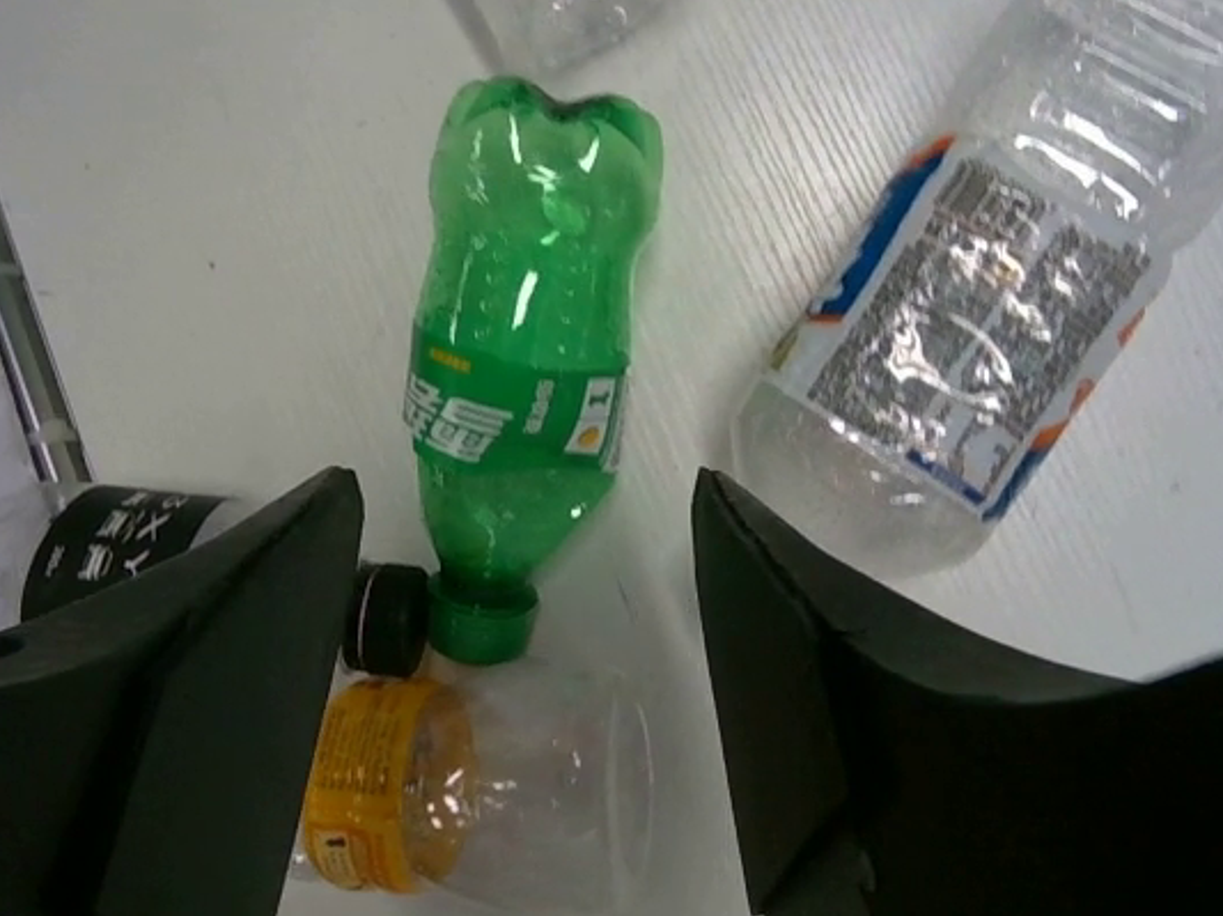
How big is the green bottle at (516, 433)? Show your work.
Actual size: about 15.3 cm
Endpoints: (490, 661), (555, 100)
Apparent size = sqrt((555 - 490)^2 + (661 - 100)^2) = 565 px
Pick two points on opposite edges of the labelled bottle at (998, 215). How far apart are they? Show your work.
Actual size: about 6.1 cm
Endpoints: (912, 156), (1141, 313)
Apparent size = sqrt((1141 - 912)^2 + (313 - 156)^2) = 278 px
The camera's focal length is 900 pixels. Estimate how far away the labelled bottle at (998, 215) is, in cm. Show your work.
Depth = focal length * actual size / apparent size = 900 * 6.1 / 278 = 19.7 cm
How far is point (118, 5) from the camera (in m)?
0.310
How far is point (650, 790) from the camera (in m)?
0.272
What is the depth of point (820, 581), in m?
0.097
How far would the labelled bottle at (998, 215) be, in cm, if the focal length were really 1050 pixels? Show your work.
Depth = focal length * actual size / apparent size = 1050 * 6.1 / 278 = 23.0 cm
